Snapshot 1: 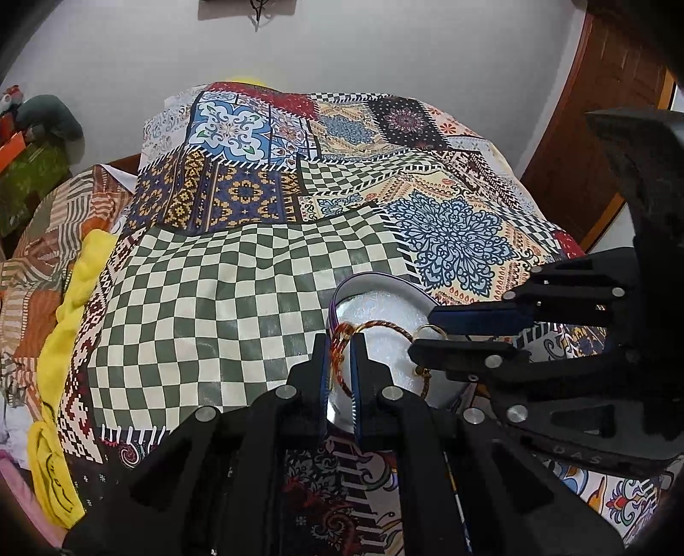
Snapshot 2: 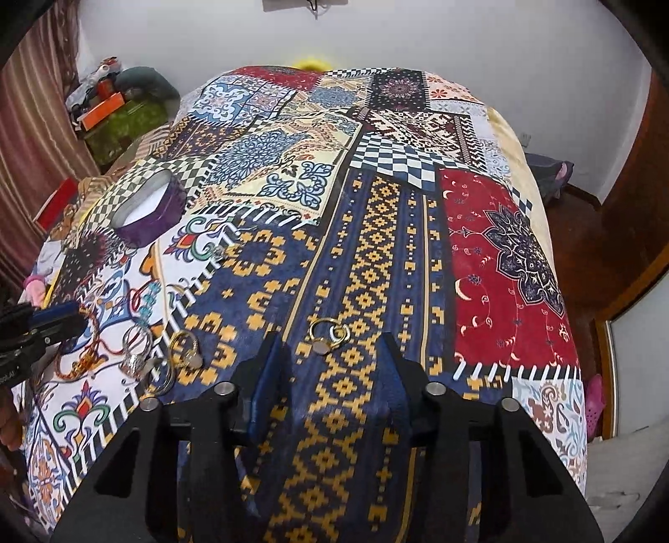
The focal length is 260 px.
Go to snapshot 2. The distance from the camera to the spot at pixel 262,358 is 9.6 cm.
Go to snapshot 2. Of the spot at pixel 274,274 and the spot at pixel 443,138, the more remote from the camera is the spot at pixel 443,138.
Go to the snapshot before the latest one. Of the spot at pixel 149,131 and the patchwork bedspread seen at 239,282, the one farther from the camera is the spot at pixel 149,131.
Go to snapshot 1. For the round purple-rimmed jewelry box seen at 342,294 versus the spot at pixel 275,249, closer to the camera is the round purple-rimmed jewelry box seen at 342,294.
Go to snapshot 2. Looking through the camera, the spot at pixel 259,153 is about 28.0 cm away.
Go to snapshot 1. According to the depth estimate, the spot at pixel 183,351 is 13.7 cm from the camera.
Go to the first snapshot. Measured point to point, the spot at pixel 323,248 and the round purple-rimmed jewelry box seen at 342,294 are 5.9 cm apart.
